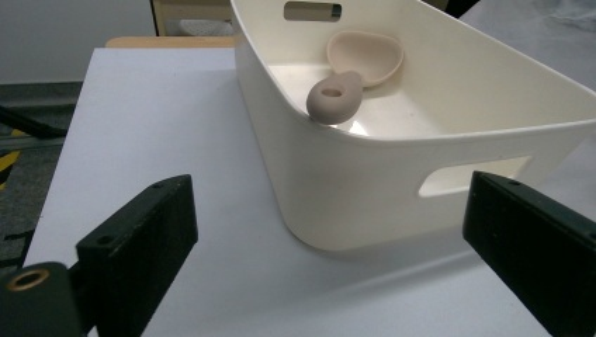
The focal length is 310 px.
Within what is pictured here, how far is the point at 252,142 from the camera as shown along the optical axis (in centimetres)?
26.1

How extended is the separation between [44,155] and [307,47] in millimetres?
1154

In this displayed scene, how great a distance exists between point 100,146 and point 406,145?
22.7cm

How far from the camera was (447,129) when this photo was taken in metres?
0.295

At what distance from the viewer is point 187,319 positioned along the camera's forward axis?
0.505ft

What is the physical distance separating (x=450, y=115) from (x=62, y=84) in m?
1.503

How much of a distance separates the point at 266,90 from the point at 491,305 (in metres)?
0.180

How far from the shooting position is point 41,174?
39.87 inches

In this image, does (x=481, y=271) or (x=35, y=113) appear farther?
(x=35, y=113)

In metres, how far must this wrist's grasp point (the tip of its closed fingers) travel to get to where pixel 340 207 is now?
0.044

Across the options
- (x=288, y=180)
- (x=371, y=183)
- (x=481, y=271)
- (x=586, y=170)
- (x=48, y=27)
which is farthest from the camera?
(x=48, y=27)

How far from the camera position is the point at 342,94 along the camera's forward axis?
0.393ft

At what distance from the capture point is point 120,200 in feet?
0.664

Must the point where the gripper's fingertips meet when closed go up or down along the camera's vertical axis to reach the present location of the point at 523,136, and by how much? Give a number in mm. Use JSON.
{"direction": "up", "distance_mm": 23}

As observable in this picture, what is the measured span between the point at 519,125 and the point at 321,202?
0.180 metres

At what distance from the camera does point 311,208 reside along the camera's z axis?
0.532 feet

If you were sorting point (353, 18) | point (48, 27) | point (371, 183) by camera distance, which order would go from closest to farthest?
point (371, 183) → point (353, 18) → point (48, 27)

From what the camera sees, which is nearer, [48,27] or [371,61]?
[371,61]

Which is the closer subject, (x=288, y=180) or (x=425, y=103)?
(x=288, y=180)

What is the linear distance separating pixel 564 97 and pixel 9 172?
139.8cm

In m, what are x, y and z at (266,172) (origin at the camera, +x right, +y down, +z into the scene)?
(-0.025, 0.003, 0.237)

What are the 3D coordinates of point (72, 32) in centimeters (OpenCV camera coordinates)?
(-85.4, -51.4, 114.4)

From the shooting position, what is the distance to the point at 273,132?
17.7 centimetres

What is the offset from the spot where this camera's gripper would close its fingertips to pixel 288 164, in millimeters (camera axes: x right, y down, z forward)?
(-14, -9, 42)

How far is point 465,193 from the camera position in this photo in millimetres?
173

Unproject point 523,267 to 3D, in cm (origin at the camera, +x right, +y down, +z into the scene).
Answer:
(5.8, 2.6, 7.8)

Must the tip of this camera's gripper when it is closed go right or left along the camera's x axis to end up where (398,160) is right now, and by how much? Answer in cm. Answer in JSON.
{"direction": "right", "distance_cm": 3.4}
